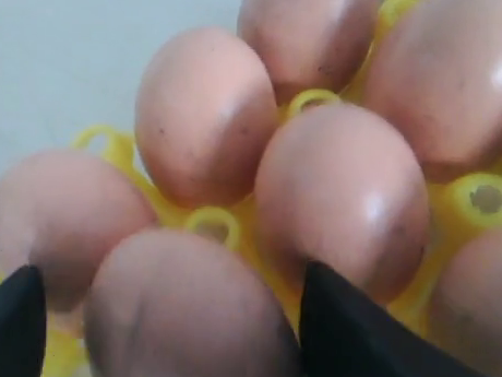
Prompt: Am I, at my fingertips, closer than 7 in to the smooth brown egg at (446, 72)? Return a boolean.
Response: True

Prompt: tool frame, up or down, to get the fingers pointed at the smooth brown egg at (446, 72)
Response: Up

